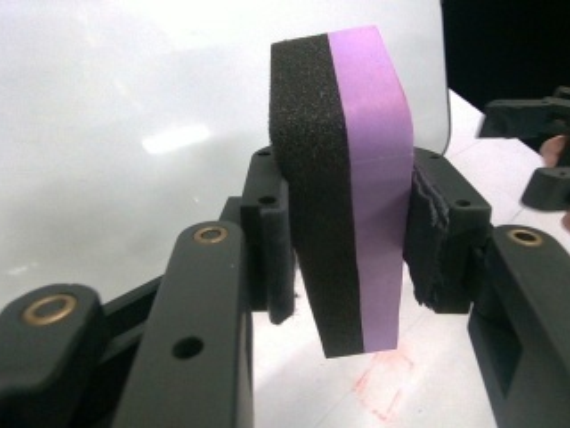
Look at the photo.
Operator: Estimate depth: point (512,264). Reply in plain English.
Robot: I'd say 61 millimeters.
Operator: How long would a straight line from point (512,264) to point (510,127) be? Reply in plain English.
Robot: Approximately 209 millimeters.
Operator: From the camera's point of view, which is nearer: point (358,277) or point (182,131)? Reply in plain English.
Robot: Point (358,277) is closest.
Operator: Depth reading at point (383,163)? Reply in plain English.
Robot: Somewhere near 85 millimeters.
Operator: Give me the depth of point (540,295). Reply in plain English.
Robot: The camera is 55 millimeters from point (540,295).
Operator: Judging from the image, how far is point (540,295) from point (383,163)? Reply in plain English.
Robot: They're about 41 millimeters apart.
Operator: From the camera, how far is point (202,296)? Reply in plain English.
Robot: Maybe 60 millimeters.
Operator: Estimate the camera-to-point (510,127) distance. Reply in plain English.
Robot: Around 231 millimeters.
